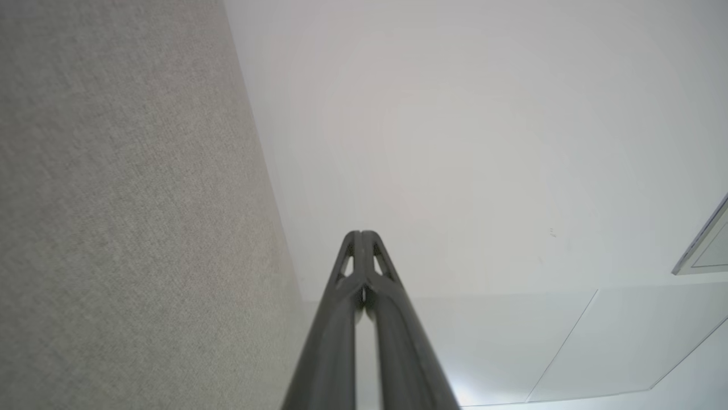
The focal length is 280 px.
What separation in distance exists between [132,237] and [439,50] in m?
0.458

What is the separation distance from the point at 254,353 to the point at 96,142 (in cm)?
27.2

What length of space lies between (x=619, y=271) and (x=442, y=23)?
0.703m

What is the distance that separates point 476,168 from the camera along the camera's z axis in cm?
51.8

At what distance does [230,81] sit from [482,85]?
1.237 ft

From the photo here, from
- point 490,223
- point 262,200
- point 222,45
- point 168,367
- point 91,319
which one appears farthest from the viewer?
point 490,223

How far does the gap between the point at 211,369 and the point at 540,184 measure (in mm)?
589

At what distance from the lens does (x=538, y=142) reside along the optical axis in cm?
48.9

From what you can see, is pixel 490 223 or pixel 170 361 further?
pixel 490 223

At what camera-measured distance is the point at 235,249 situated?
0.970ft

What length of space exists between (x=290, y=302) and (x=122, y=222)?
38.2 centimetres

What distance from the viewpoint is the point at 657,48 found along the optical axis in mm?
411

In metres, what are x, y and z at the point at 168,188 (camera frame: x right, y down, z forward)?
(-0.138, -0.021, 0.192)

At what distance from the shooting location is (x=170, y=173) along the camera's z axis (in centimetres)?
19.5

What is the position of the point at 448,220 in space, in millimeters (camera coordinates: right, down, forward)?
(176, 4, 582)

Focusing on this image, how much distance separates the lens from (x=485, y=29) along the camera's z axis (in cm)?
41.1

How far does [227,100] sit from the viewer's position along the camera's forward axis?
0.297 meters

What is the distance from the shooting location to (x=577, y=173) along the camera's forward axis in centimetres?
51.6

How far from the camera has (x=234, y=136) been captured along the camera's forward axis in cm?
30.9

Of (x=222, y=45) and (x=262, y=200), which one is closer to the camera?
(x=222, y=45)

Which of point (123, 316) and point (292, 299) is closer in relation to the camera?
point (123, 316)

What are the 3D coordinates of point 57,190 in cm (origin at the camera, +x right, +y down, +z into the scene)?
(-14.2, -1.3, 12.0)

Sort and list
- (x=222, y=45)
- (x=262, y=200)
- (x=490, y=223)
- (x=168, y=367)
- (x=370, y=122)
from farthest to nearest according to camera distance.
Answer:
(x=490, y=223) → (x=370, y=122) → (x=262, y=200) → (x=222, y=45) → (x=168, y=367)
